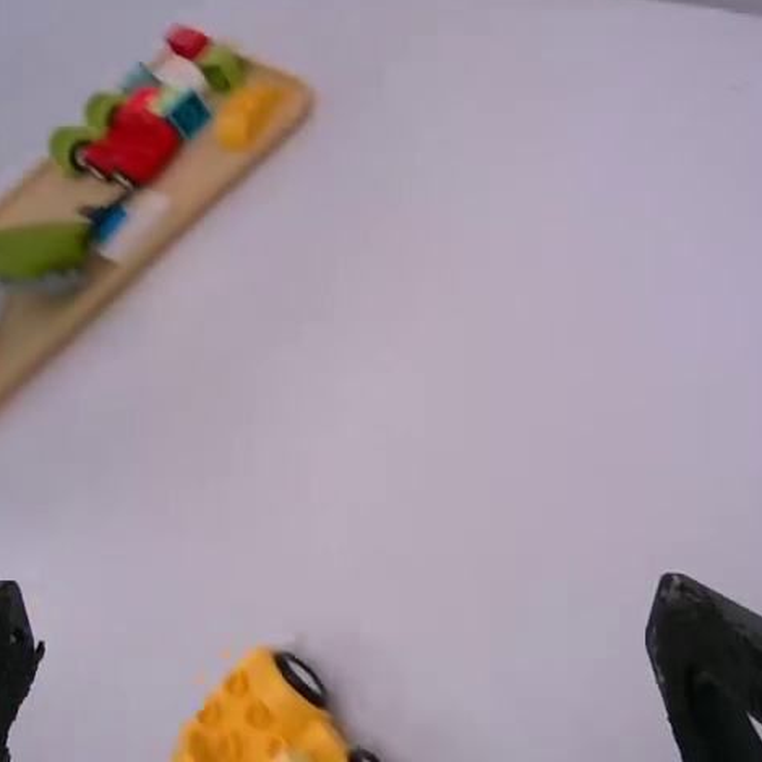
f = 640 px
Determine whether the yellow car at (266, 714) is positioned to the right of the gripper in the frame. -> no
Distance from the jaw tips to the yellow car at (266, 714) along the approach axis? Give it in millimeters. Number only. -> 90
